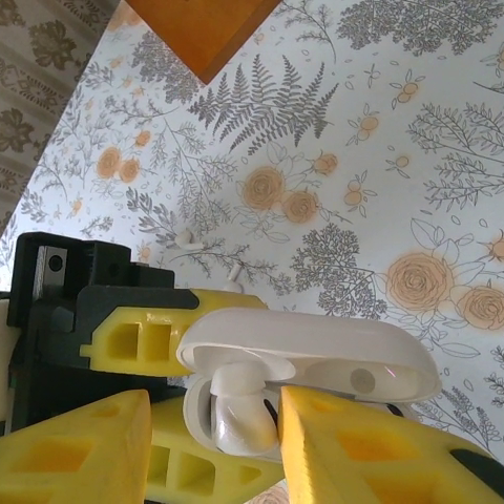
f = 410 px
Someone directly in front of the camera, looking back at it, wants to face the charging case near (369, 362). Should they turn right or left?
Left

A vertical line starts at the photo's centre and slides sideways. To cross the charging case near (369, 362) before reaching a side edge, which way should it slide, left or right?
Right

